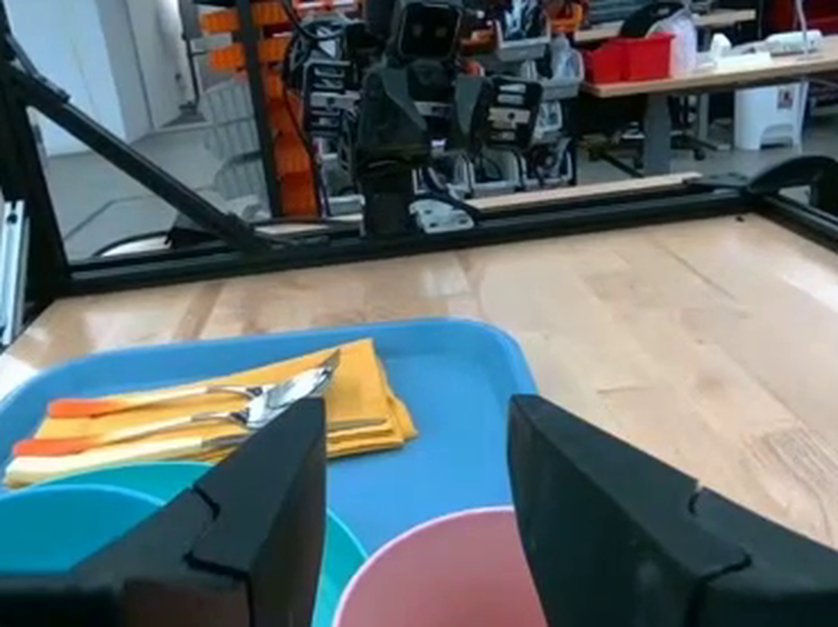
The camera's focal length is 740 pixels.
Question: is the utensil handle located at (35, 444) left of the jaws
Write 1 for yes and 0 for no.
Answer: 1

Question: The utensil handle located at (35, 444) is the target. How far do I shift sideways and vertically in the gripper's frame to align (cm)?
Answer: 19.4 to the left; 18.0 down

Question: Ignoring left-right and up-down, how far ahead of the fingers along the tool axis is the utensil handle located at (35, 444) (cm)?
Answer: 27.9

